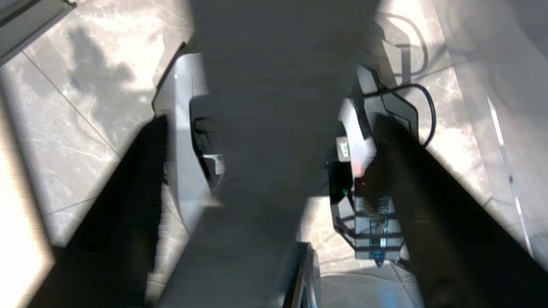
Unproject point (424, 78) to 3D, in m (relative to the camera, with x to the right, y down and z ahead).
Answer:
(0.348, -0.176, 0.958)

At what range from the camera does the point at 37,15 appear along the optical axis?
2.787 feet

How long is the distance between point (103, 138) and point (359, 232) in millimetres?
808

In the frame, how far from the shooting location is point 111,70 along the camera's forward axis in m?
1.087

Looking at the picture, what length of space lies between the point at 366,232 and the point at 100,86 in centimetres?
82.4

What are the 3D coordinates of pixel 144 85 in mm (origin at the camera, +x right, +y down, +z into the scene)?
(-363, -192, 1092)

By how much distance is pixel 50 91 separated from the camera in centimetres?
115.1

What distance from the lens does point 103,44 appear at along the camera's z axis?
1055 millimetres

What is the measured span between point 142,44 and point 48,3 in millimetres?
242

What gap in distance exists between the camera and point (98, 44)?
1.058m

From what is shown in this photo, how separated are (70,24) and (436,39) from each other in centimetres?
93.5

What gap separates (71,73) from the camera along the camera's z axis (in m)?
1.112

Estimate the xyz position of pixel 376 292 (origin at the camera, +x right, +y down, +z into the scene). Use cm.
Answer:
(38.2, 52.5, 157.0)

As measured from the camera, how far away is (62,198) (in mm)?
1359

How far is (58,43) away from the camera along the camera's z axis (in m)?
1.074

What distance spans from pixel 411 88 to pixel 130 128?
30.78 inches

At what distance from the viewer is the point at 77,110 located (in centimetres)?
117.0
